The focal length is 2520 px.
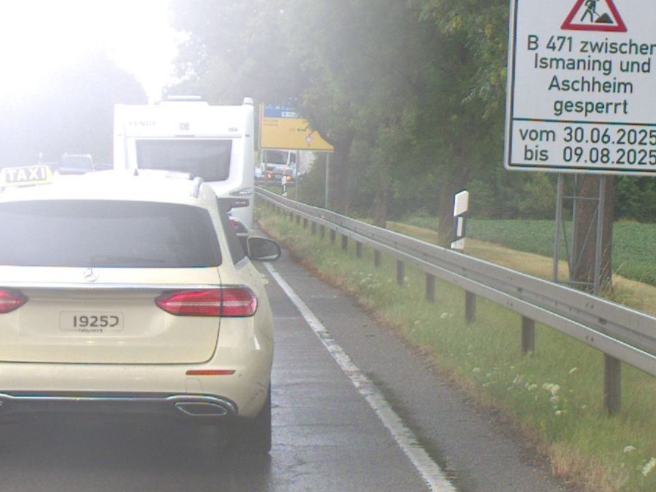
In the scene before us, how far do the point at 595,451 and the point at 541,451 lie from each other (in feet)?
2.11

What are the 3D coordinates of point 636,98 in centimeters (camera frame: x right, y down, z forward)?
(365, -173, 2998)

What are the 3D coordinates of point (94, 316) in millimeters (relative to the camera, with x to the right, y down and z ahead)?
(-1133, 343, 12195)

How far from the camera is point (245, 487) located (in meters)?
12.2

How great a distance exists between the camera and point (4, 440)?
1204cm

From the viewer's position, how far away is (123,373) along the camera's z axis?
12127 mm

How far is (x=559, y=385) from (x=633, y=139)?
14.0 meters

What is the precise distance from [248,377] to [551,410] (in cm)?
332

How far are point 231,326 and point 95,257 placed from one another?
74 centimetres

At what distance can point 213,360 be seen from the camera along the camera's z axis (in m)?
12.2

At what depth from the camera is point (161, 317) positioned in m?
12.0

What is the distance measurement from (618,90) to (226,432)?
18.2 metres

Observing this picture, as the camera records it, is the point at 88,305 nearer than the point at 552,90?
Yes

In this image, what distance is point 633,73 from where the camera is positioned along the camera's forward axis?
30.0 metres

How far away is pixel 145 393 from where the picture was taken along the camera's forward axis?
12091mm

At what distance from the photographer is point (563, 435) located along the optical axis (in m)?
13.7

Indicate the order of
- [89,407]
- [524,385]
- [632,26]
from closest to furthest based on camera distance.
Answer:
1. [89,407]
2. [524,385]
3. [632,26]

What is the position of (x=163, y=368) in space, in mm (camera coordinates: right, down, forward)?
(-798, 590, 12172)

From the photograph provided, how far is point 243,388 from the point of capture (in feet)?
39.9

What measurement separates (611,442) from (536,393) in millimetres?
2253

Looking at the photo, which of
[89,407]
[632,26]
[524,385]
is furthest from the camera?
[632,26]

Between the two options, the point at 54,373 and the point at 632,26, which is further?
the point at 632,26

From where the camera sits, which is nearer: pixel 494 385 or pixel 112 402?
pixel 112 402
